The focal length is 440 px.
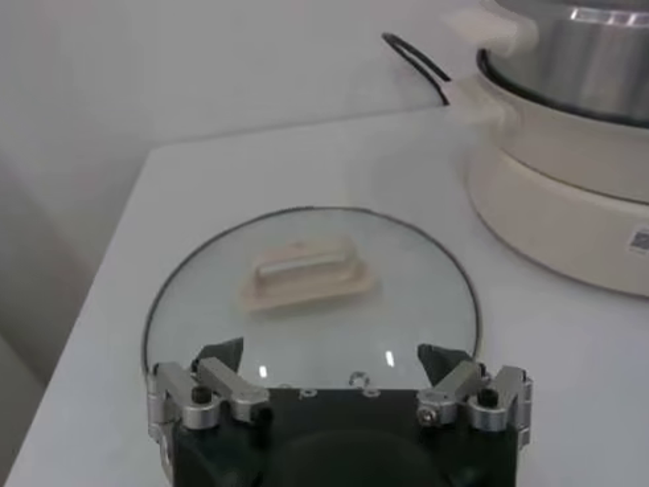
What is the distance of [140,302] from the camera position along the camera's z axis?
0.393m

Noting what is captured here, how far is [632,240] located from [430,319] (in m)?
0.153

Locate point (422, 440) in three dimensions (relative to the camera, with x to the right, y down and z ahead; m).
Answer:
(0.031, 0.063, 0.140)

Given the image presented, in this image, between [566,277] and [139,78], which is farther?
[139,78]

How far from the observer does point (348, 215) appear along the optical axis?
1.506ft

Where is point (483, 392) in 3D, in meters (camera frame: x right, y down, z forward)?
(0.058, 0.055, 0.161)

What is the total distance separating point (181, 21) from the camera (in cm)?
54.1

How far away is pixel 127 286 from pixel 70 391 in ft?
0.374

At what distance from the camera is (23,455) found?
11.19 inches

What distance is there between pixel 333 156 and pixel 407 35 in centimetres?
19.6

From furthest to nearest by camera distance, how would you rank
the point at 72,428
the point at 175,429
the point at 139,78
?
the point at 139,78 > the point at 72,428 > the point at 175,429

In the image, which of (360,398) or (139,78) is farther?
(139,78)

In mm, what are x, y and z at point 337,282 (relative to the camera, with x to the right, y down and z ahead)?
(10, 31, 348)

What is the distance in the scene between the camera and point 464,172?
516 millimetres

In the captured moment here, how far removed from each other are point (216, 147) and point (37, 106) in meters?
0.244

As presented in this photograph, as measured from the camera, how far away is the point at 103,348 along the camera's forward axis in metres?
0.354

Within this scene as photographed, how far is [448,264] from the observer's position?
39.0 centimetres

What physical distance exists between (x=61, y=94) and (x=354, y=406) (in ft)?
2.001

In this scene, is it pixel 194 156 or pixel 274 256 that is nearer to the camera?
pixel 274 256

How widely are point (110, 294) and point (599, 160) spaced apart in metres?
0.418

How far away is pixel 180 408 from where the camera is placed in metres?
0.147

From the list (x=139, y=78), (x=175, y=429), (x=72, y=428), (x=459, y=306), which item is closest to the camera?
(x=175, y=429)

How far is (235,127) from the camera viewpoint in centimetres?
63.6
